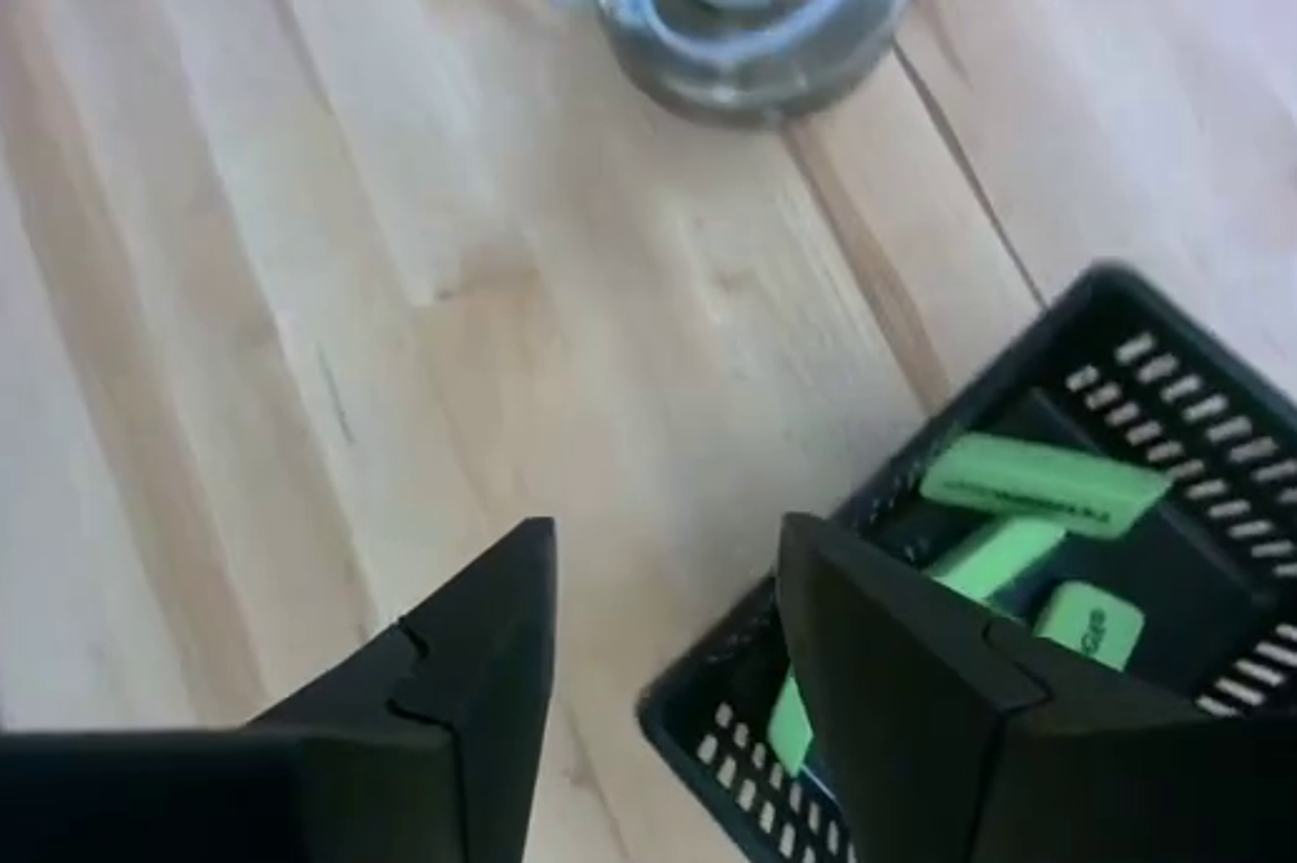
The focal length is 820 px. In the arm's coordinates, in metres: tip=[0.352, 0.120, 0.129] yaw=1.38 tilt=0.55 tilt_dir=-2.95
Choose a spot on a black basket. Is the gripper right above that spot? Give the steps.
Black basket: pixel (1265, 563)
Where the gripper would land: (746, 549)
Offset right in the image ≈ 0.134 m
Offset up in the image ≈ -0.003 m
Image right, in the arm's axes = (cos(yaw), sin(yaw)) = (cos(1.38), sin(1.38)) = (0.190, 0.982)
Image up, in the arm's axes = (-sin(yaw), cos(yaw)) = (-0.982, 0.190)
Move = offset right · image right + offset up · image up = 0.134 · (0.190, 0.982) + (-0.003) · (-0.982, 0.190) = (0.028, 0.131) m
Goal = tip + move = (0.352, 0.120) + (0.028, 0.131) = (0.380, 0.251) m
Distance to move = √(0.028² + 0.131²) = 0.134 m
Lined up (within 0.02 m)? 0.134 ≥ 0.02, so no
